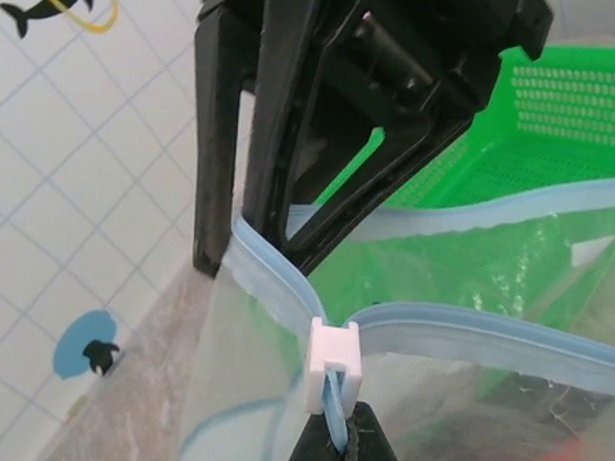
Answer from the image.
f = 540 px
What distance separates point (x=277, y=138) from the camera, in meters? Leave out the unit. 0.13
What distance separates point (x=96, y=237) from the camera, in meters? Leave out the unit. 0.67
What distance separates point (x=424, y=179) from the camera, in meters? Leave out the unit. 0.55
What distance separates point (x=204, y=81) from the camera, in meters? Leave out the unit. 0.16
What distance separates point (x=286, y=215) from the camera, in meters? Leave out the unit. 0.14
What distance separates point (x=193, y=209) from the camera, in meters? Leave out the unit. 0.77
